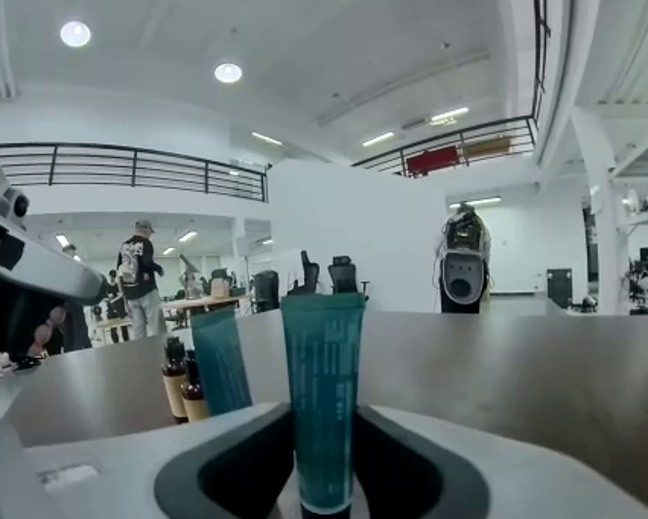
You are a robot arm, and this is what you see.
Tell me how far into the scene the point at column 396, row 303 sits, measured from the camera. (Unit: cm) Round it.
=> 363cm
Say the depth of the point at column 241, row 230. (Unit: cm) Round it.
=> 502cm
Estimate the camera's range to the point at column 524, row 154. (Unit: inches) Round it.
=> 138in
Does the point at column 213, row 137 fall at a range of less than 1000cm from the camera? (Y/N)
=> Y
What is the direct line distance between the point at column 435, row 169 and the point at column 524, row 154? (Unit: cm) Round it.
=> 190cm
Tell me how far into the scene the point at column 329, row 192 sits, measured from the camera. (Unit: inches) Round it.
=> 173in
